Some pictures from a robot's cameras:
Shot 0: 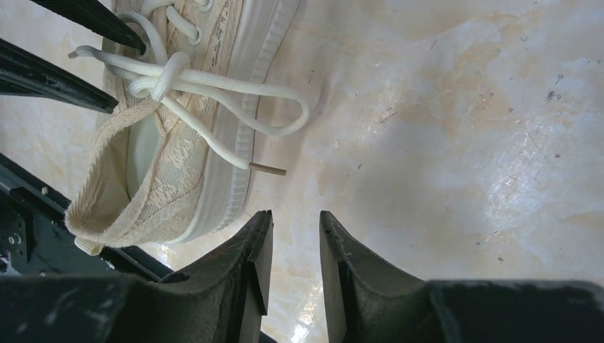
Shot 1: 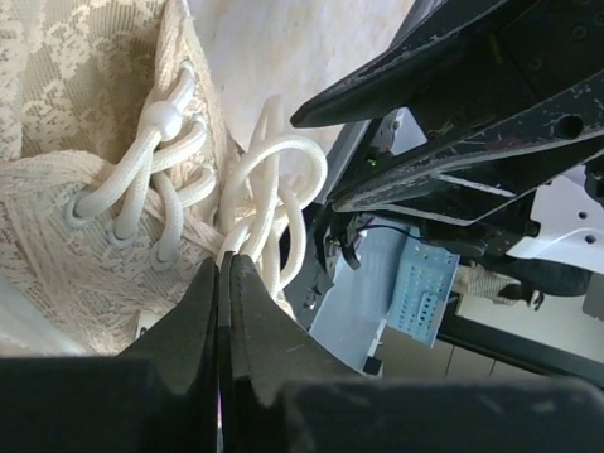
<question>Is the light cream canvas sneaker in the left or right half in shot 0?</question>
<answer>Left</answer>
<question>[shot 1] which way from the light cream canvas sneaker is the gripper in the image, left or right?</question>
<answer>Right</answer>
